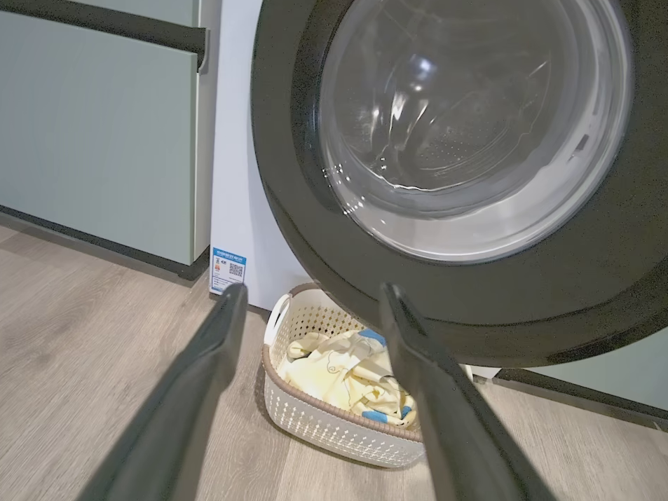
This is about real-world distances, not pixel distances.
Length of the straight line joining pixel (235, 121) and pixel (298, 176)? Answer: 12.9 cm
I'd like the distance from the camera to the clothes at (333, 376). Answer: 51.0 cm
Quick one: depth of pixel (328, 146)? Answer: 49.4 cm
What's the camera's distance to pixel (105, 247)? Answer: 76.0 cm
So is pixel (298, 176) further from the camera than 86 cm, would you say? Answer: No
